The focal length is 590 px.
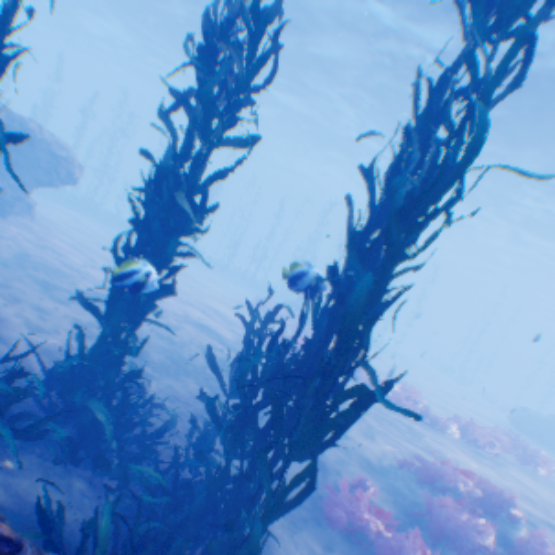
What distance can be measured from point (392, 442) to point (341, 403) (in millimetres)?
8964

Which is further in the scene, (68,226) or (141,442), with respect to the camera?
(68,226)

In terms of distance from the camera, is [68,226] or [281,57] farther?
[281,57]

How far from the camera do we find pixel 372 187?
6683mm

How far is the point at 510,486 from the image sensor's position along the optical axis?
1449 cm

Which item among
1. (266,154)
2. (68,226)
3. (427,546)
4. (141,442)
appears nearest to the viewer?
(141,442)

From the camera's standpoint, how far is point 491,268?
7319cm

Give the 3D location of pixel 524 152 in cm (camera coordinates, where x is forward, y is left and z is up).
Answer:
(3239, -1253, 593)

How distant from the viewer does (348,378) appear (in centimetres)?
576

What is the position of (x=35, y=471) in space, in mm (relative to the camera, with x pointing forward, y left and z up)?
(6191, 2726, -2181)

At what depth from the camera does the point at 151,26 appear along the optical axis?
43471 millimetres

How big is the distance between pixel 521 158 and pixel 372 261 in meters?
29.8

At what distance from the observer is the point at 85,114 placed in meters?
38.2

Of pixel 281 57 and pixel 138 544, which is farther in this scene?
pixel 281 57

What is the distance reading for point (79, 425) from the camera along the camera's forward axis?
7052 millimetres

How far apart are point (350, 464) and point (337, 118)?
3438cm

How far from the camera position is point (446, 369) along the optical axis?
50.4 metres

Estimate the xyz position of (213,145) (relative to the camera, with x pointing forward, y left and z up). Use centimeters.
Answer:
(706, 74, 141)

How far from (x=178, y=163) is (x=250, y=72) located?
4.06 ft

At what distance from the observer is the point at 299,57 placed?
1383 inches

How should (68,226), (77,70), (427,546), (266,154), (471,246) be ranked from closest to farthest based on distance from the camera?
1. (427,546)
2. (68,226)
3. (471,246)
4. (266,154)
5. (77,70)

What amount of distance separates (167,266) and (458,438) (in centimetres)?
1423

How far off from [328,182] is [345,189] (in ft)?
6.81
